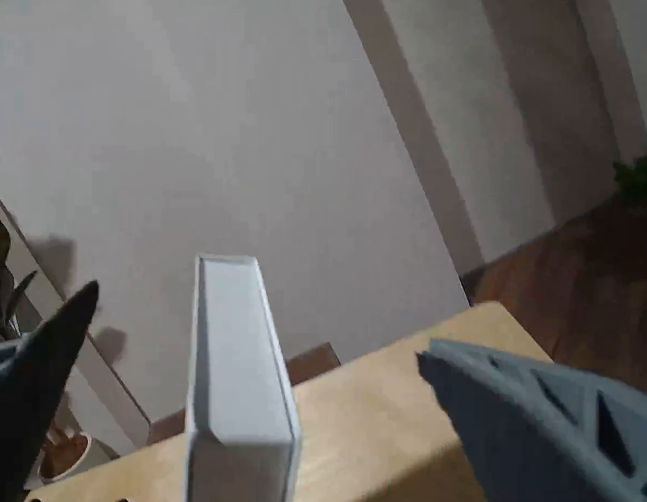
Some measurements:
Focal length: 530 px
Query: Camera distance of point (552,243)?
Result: 77.9 inches
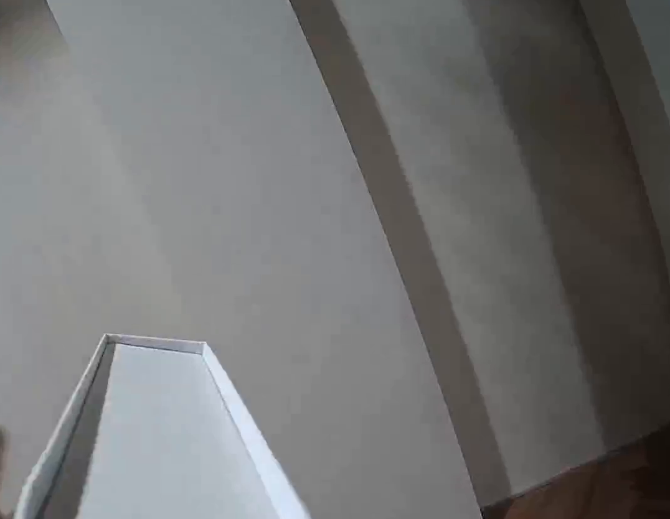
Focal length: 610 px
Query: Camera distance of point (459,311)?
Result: 70.0 inches
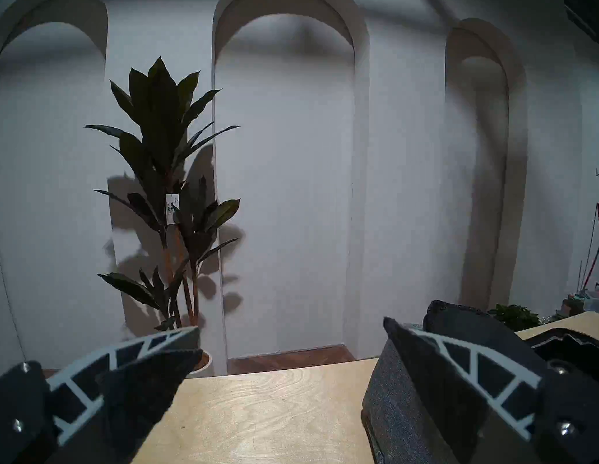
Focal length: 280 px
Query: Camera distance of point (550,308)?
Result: 84.2 inches
